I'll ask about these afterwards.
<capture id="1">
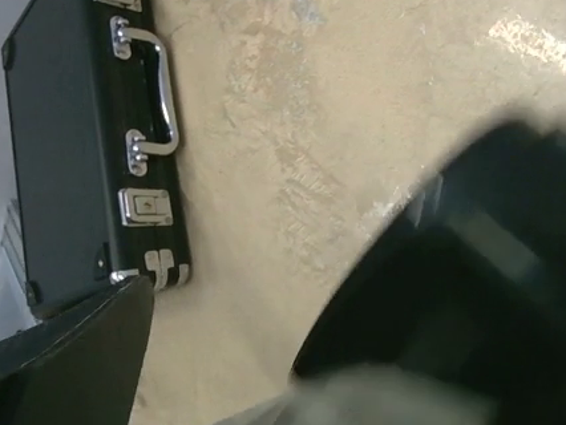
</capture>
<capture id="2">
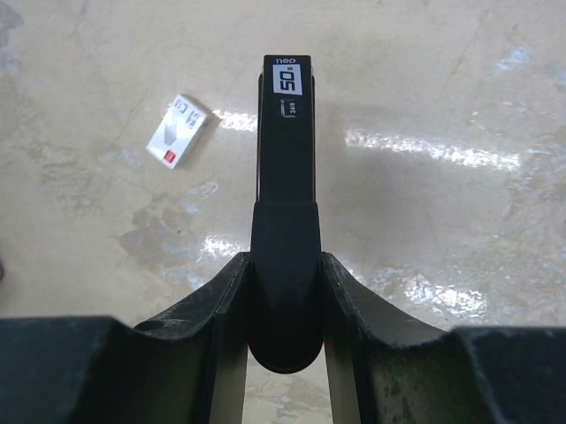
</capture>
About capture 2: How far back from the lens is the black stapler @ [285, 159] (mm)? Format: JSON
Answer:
{"value_mm": 148}
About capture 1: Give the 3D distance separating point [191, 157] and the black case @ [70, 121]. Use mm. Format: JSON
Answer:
{"value_mm": 107}
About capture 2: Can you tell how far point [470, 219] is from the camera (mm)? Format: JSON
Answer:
{"value_mm": 253}
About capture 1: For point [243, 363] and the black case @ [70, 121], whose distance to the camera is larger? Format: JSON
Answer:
{"value": "black case @ [70, 121]"}
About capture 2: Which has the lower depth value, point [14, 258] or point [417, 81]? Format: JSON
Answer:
{"value": "point [417, 81]"}
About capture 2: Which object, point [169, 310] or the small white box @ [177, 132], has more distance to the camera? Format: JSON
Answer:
{"value": "small white box @ [177, 132]"}
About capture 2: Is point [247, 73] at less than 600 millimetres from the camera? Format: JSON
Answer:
{"value": true}
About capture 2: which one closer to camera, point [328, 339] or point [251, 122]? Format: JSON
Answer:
{"value": "point [328, 339]"}
